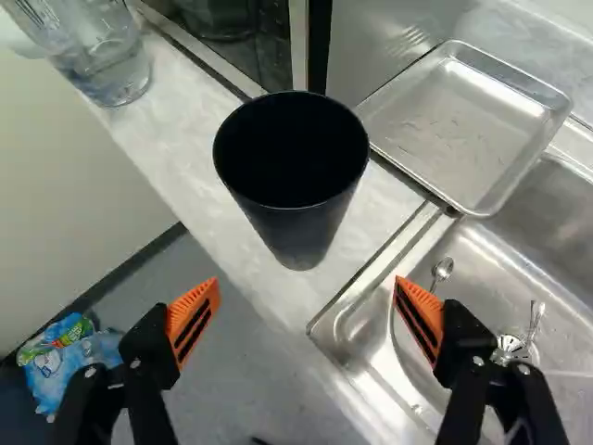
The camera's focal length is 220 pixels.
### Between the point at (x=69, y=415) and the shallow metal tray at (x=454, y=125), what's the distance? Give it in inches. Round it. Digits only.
19

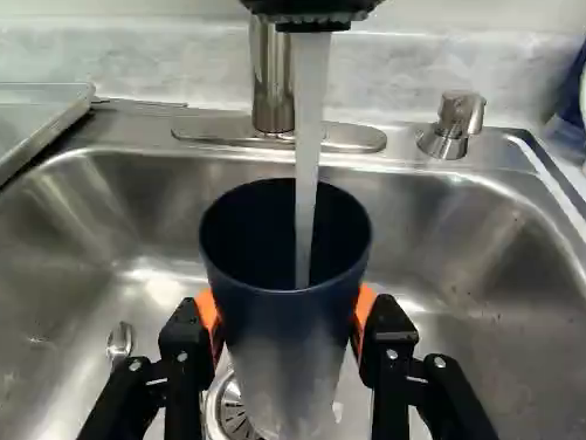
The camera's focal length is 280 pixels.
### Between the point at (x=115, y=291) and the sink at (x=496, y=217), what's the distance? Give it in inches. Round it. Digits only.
19

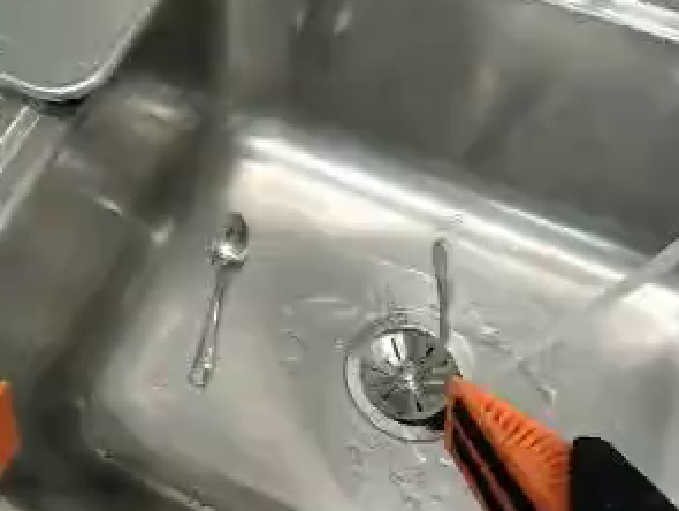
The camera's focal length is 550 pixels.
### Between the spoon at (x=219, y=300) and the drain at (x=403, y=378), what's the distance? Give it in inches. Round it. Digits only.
7

